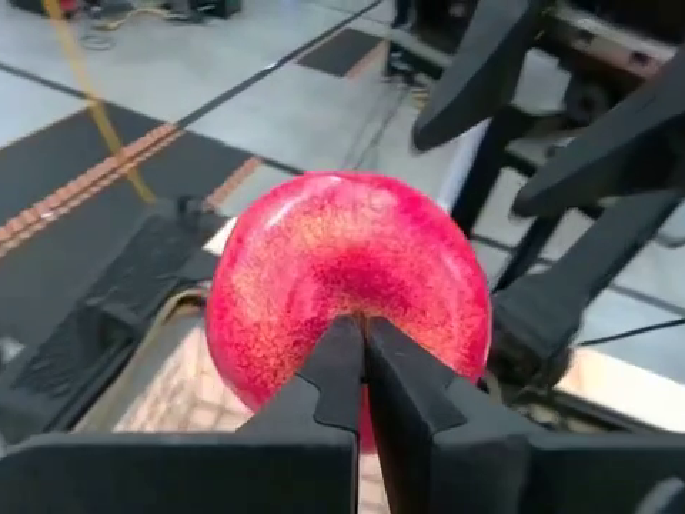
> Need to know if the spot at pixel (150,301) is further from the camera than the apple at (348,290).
yes
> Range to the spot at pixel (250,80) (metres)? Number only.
3.18
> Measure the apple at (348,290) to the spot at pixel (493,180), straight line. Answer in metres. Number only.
0.98
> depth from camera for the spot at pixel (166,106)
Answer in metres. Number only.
2.67
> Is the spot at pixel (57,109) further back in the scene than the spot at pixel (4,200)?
yes
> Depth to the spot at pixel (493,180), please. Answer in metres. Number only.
1.02
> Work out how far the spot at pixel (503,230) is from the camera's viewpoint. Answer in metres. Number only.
2.29
